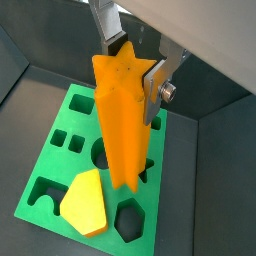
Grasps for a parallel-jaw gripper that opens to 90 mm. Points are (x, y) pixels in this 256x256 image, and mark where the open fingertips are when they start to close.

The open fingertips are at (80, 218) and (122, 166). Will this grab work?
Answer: No

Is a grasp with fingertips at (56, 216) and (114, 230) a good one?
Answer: Yes

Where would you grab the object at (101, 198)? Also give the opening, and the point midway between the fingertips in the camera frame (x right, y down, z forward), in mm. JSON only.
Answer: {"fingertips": [[65, 235], [108, 177]], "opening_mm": 89, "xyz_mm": [-57, 90, 244]}

